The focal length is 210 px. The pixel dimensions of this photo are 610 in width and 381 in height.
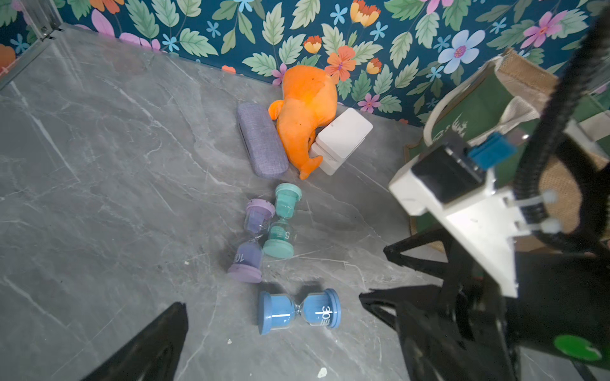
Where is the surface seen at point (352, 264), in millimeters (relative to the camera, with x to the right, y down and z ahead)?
(94, 111, 346)

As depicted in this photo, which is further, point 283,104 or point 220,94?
point 220,94

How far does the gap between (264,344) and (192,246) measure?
0.487 feet

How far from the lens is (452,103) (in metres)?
0.381

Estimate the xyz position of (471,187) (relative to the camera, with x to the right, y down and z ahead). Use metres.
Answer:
(0.099, -0.002, 0.119)

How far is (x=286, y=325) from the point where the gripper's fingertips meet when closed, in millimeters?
190

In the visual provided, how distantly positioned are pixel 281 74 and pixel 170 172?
1.117ft

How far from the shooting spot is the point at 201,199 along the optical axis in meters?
0.321

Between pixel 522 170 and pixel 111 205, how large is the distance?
400mm

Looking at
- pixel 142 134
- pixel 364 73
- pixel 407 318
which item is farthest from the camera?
pixel 364 73

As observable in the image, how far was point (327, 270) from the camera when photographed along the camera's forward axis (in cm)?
32.8

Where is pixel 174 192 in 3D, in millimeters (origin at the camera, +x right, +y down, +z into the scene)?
(-176, 2, 314)

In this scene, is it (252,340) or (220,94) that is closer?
(252,340)

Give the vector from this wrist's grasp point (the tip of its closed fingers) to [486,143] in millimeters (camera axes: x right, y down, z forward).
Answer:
(105, -75, 22)

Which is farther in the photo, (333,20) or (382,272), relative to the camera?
(333,20)

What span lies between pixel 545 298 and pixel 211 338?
28.7cm

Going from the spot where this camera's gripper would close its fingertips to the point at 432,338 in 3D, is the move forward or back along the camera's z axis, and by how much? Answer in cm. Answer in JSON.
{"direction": "back", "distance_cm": 2.3}

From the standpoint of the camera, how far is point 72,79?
351 millimetres

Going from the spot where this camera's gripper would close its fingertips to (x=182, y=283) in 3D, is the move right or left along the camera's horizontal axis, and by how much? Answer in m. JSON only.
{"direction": "left", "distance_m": 0.139}

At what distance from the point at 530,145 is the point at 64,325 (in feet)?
1.310

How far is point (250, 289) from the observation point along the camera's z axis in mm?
283

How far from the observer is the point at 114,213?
0.278 metres

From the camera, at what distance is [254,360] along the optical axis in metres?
0.249

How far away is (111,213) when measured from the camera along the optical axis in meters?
0.276

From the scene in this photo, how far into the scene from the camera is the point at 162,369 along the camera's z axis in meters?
0.079

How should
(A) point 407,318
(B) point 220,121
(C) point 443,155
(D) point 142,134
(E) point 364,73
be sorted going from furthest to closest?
(E) point 364,73
(B) point 220,121
(D) point 142,134
(C) point 443,155
(A) point 407,318

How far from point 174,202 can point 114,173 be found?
0.091 meters
